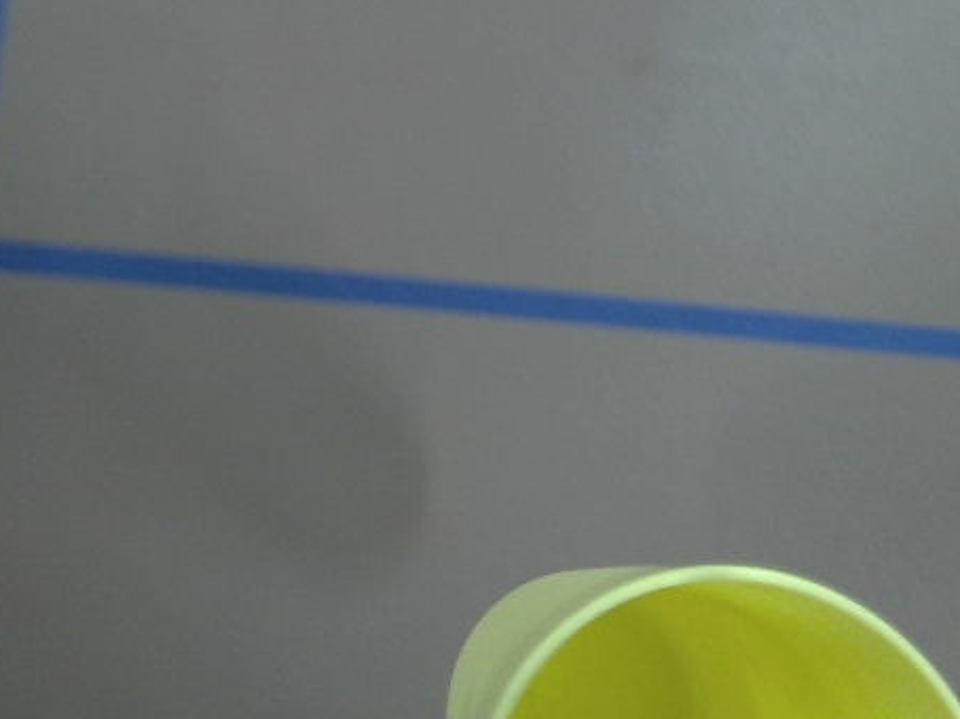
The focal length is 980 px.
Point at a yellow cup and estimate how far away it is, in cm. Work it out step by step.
Pixel: (787, 701)
Edges: (457, 668), (931, 668)
Size in the image = 931 - 457 = 474 px
True size ≈ 8.9 cm
Depth = focal length * true size / size in the image = 980 * 8.9 / 474 = 18.4 cm
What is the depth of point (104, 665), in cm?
29.9
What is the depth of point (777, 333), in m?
0.341
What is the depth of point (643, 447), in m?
0.328
